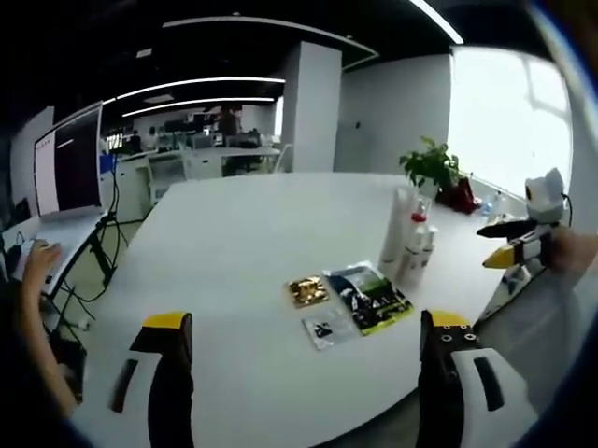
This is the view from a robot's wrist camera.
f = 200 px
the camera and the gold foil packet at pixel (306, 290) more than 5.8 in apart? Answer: Yes
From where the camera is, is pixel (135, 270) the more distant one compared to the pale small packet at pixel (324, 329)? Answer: Yes
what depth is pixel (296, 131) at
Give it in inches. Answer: 107.9 in
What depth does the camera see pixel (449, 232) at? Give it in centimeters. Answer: 59.0 cm
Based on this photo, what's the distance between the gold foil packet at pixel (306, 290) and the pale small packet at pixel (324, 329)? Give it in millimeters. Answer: 89 mm
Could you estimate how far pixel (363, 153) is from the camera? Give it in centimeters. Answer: 320.0 cm
